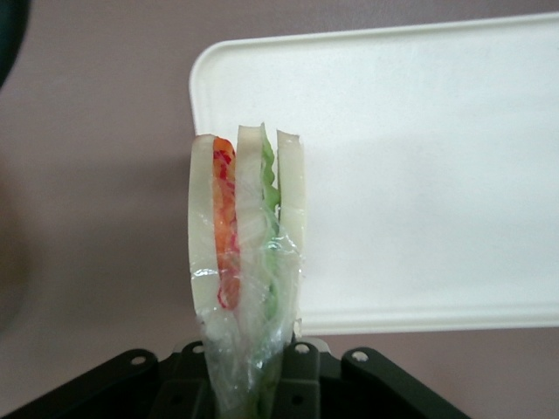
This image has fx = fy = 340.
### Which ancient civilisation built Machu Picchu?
The Inca

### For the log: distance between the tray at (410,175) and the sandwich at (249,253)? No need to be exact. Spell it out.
twenty centimetres

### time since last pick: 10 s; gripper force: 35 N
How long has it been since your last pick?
10 s

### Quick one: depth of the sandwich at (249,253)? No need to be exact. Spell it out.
fourteen centimetres

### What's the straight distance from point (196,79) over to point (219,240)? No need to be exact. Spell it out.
nineteen centimetres

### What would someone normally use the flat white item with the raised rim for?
Holding or serving food

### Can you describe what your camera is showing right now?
A black gripper is at the bottom of the view, with a sandwich in clear plastic wrap standing upright at its jaws. The sandwich has white bread with red-orange and green fillings. Behind it, an empty white tray lies on a plain greyish-brown surface.

